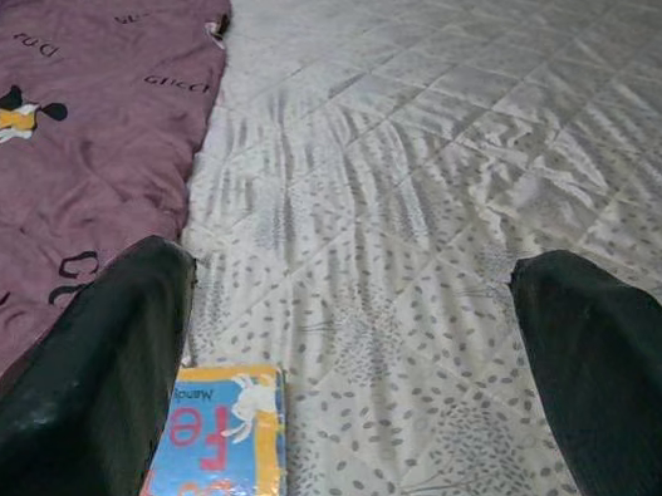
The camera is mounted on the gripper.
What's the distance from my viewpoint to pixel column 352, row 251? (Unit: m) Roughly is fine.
0.50 meters.
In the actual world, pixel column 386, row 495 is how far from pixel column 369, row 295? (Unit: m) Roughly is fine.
0.17 meters.
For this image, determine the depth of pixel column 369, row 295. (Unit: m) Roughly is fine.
0.47 meters.
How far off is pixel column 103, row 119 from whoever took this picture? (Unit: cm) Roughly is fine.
65 centimeters.
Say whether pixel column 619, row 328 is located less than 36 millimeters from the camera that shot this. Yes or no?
No.
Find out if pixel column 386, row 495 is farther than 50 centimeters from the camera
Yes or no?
No.
